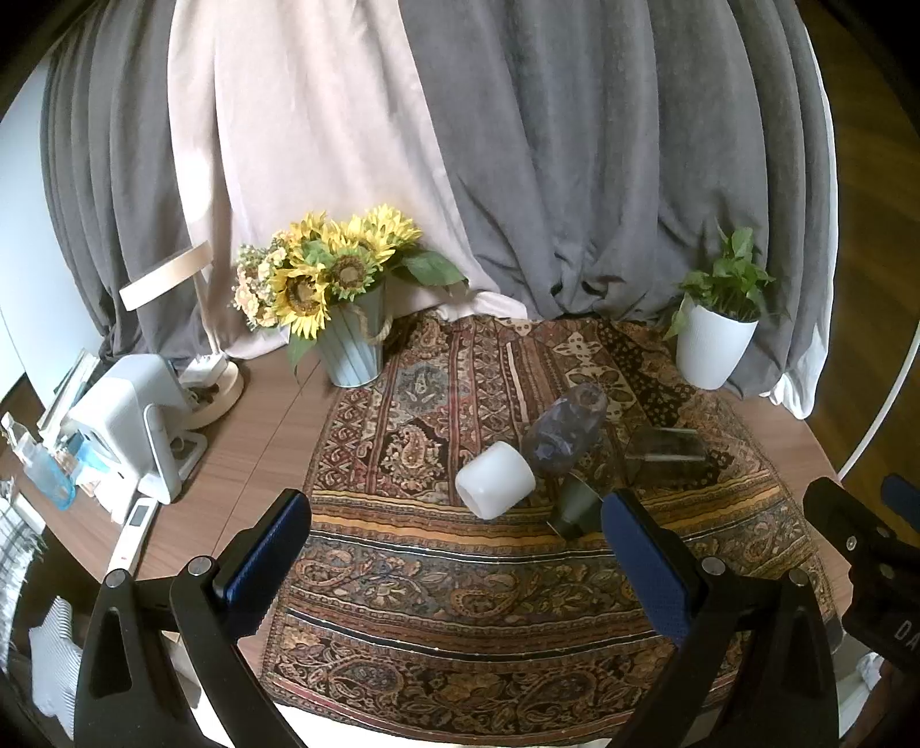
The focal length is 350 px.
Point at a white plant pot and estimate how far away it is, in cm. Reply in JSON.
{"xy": [713, 341], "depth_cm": 43.7}
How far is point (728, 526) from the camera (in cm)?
30.8
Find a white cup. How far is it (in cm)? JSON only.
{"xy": [493, 481], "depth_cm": 34.1}
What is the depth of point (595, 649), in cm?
23.8
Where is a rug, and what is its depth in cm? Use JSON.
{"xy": [423, 619], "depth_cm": 28.0}
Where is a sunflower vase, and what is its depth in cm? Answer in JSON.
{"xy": [352, 362], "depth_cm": 53.0}
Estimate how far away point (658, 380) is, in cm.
52.9
